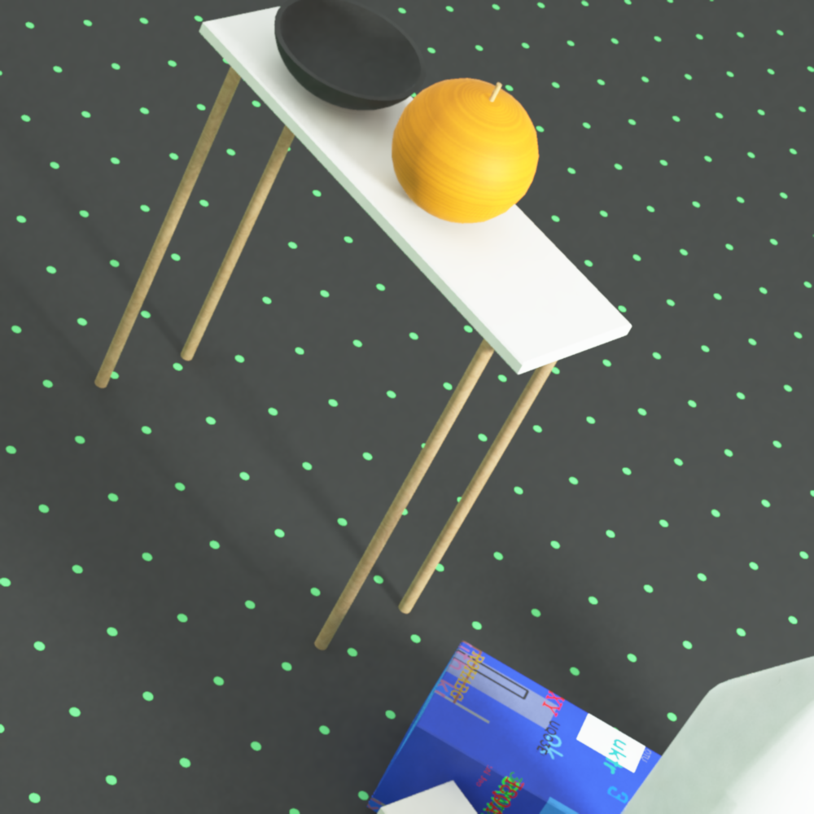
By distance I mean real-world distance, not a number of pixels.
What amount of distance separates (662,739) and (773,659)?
0.384ft

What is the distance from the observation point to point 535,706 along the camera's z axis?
1.376m

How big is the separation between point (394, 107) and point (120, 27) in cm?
44.1

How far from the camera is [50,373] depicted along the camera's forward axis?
151.7cm

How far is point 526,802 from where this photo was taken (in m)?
1.338

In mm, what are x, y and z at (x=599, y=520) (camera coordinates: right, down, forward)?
(116, 68, 1609)

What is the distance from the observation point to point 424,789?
4.457ft

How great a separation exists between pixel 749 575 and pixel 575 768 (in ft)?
1.008

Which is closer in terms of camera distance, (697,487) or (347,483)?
(347,483)

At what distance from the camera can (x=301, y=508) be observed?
4.980 ft

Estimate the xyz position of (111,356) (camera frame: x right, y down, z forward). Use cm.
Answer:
(-16.7, -2.9, 150.9)

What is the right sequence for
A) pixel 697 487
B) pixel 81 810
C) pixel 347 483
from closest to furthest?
pixel 81 810 < pixel 347 483 < pixel 697 487

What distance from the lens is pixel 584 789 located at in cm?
134.8

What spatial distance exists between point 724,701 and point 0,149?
673mm

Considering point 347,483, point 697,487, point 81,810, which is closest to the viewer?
point 81,810

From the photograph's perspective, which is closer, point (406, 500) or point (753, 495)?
point (406, 500)

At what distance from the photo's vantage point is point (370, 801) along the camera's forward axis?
137.7 centimetres

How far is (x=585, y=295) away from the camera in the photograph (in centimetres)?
133.5

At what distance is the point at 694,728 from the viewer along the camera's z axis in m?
1.171

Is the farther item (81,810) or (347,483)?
(347,483)

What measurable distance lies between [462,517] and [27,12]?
0.522m

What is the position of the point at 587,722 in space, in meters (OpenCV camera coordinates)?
(0.093, 0.163, 1.383)

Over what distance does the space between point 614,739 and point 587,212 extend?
54.3 cm
